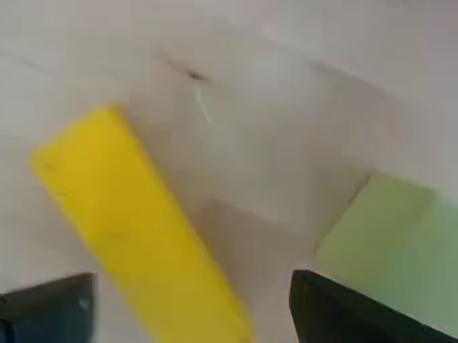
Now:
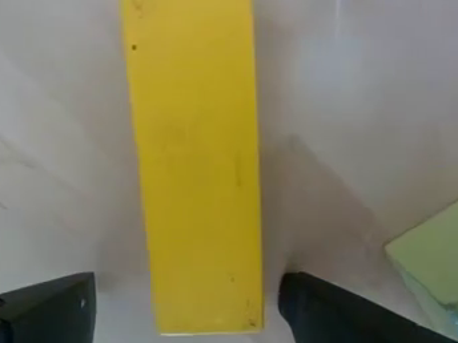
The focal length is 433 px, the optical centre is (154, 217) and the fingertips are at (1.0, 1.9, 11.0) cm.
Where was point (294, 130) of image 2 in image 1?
[208, 194]
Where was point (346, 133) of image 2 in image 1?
[247, 181]
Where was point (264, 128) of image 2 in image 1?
[185, 200]
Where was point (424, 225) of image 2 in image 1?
[335, 223]
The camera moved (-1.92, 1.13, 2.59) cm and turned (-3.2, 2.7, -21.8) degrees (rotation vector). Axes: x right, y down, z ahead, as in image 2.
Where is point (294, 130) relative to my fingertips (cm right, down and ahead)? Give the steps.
Match in image 1: (208, 194)
Lens distortion: small
With the camera's turn undone = (208, 194) rotated by (3.2, -2.7, 21.8) degrees = (197, 188)
Parallax in x = 197 - 294 = -97 px
Pixels from centre = 197 - 154 = 43 px
Depth = (focal length * move right - pixels from centre * move ahead) / parallax = (433 * (-1.92) - 43 * 2.59) / (-97) = (-831.36 - 111.37) / (-97) = -942.73 / (-97) = 9.7 cm
Right of the camera = (x - centre x) * depth / focal length = (294 - 154) * 9.7 / 433 = 3.1 cm
Down from the camera = (y - centre y) * depth / focal length = (130 - 217) * 9.7 / 433 = -1.9 cm
Offset = (right, down, depth) - fingertips = (3.1, -1.9, 9.7) - (1.0, 1.9, 11.0) = (2.1, -3.8, -1.3) cm
Is that point where the fingertips would close? no
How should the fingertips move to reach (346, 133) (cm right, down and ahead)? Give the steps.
Match in image 1: (247, 181)
Lens distortion: small
With the camera's turn undone = (247, 181) rotated by (3.2, -2.7, 21.8) degrees = (238, 191)
Parallax in x = 238 - 346 = -108 px
Pixels from centre = 238 - 154 = 84 px
Depth = (focal length * move right - pixels from centre * move ahead) / parallax = (433 * (-1.92) - 84 * 2.59) / (-108) = (-831.36 - 217.56) / (-108) = -1048.92 / (-108) = 9.7 cm
Right of the camera = (x - centre x) * depth / focal length = (346 - 154) * 9.7 / 433 = 4.3 cm
Down from the camera = (y - centre y) * depth / focal length = (133 - 217) * 9.7 / 433 = -1.9 cm
Offset = (right, down, depth) - fingertips = (4.3, -1.9, 9.7) - (1.0, 1.9, 11.0) = (3.3, -3.8, -1.3) cm
Is that point where the fingertips would close? no
